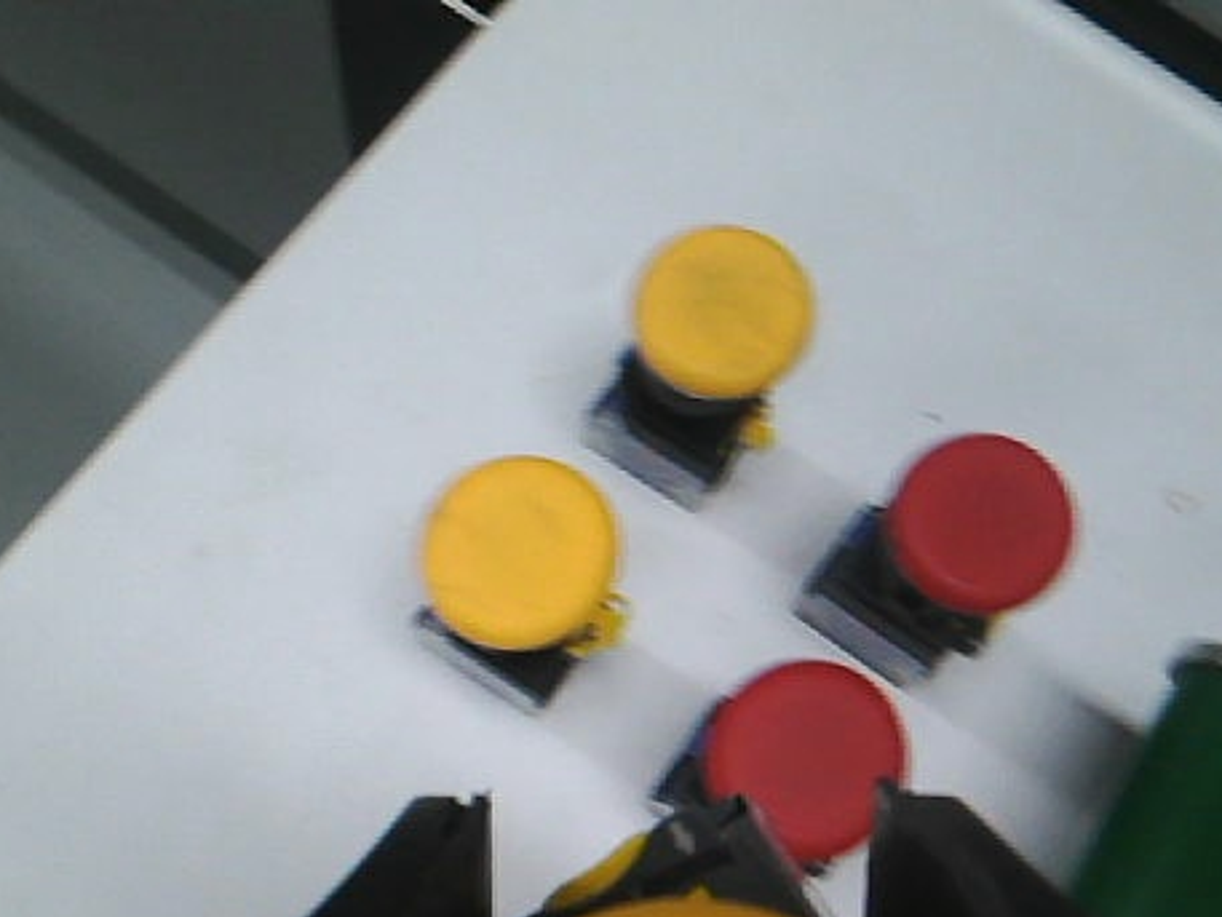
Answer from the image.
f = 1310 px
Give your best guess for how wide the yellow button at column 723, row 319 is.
around 0.035 m
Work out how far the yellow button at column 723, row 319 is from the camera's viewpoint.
around 0.262 m
